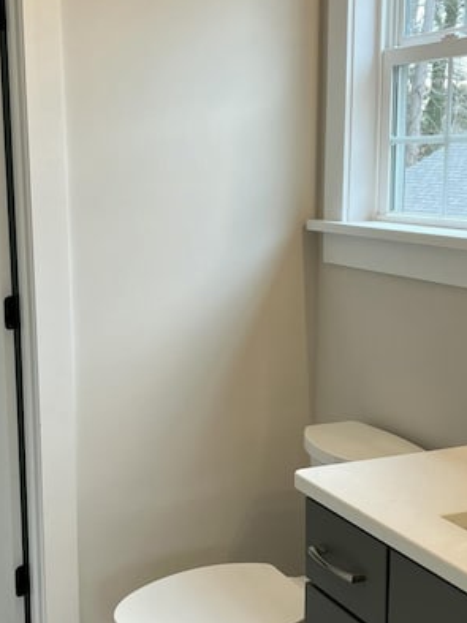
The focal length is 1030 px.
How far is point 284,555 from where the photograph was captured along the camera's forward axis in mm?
3009

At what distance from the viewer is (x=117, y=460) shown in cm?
273

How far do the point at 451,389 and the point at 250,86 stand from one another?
97cm

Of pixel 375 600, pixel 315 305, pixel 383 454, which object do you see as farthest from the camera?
pixel 315 305

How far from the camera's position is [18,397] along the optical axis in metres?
2.71

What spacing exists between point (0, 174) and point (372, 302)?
1005 millimetres

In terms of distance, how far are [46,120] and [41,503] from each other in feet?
3.20

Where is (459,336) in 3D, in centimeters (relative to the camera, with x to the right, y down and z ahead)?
(51, 6, 237)

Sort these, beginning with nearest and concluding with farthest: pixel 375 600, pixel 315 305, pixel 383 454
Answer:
pixel 375 600, pixel 383 454, pixel 315 305

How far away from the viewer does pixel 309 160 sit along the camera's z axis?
2.87 meters

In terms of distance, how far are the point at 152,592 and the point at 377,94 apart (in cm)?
139

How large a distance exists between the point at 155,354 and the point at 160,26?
0.85 metres

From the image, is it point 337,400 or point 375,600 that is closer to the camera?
point 375,600

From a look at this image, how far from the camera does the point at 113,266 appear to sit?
105 inches

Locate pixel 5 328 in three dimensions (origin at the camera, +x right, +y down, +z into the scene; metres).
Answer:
(-0.59, 0.04, 2.66)

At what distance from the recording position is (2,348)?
2665 mm

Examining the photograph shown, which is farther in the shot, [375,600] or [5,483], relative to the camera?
[5,483]

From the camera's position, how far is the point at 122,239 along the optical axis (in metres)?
2.65

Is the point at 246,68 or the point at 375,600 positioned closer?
the point at 375,600

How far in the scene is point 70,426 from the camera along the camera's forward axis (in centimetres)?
263

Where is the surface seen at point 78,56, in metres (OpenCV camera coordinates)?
(-0.38, -0.63, 2.54)

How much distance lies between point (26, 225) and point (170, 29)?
2.03ft

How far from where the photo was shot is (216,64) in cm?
271
